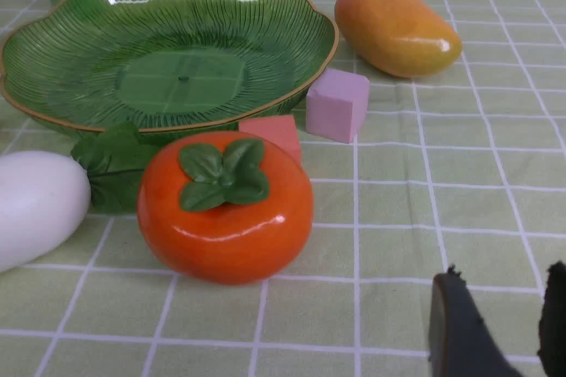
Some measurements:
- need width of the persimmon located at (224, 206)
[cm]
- 8.5 cm.
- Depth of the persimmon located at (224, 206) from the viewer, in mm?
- 229 mm.
